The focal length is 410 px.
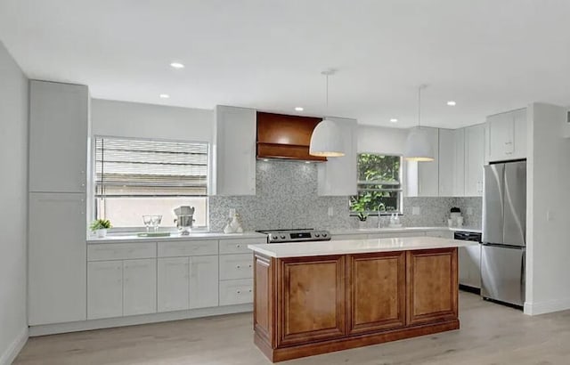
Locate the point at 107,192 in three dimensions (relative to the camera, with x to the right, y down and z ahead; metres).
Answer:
(-2.20, 0.13, 5.07)

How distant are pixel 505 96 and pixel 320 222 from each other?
2.94 m

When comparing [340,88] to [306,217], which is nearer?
[340,88]

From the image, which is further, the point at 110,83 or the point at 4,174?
the point at 110,83

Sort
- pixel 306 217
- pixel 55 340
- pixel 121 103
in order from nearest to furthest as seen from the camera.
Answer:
pixel 55 340 < pixel 121 103 < pixel 306 217

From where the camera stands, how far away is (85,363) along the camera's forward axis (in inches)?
137

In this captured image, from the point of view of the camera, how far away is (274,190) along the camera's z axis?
5.87m

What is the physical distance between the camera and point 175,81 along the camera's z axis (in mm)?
4113

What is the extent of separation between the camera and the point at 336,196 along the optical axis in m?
6.20

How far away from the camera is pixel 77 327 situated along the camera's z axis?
171 inches

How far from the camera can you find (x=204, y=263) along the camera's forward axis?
490 centimetres

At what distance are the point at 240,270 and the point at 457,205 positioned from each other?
4377 mm

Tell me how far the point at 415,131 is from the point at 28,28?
344 cm

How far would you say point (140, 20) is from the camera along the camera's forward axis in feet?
8.82

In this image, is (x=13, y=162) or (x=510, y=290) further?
(x=510, y=290)

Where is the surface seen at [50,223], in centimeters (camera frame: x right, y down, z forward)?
(-240, 41, 418)

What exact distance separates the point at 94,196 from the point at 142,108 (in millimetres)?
1238

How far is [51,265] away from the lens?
417cm

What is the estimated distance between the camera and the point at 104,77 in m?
3.99

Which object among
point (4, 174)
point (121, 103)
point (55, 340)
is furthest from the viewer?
point (121, 103)

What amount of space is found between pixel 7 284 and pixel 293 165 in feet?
12.3

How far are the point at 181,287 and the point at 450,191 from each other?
463cm

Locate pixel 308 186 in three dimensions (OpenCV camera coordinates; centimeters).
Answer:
(35, 6, 610)
